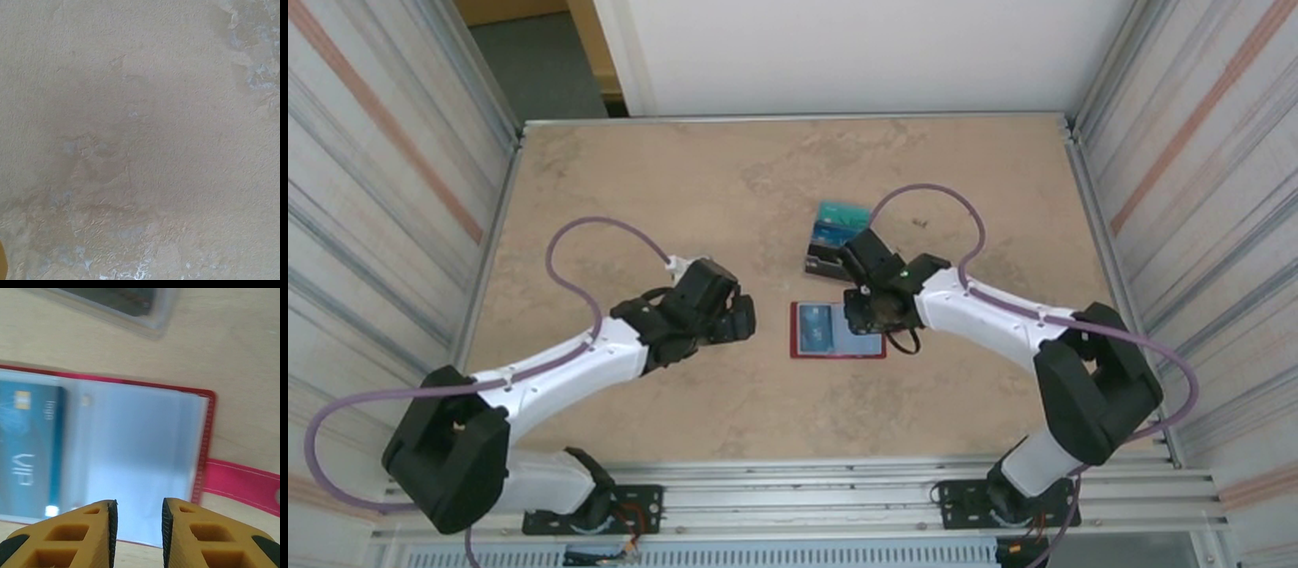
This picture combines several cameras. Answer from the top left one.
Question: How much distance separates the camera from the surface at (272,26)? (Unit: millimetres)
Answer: 205 mm.

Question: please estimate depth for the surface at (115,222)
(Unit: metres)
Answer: 0.168 m.

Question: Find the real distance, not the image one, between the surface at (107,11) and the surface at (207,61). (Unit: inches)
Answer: 3.0 in.

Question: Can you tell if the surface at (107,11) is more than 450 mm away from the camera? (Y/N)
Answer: N.

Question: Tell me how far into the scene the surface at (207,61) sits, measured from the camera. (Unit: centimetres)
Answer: 19.3 cm.

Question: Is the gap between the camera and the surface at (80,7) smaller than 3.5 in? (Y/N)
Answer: N.

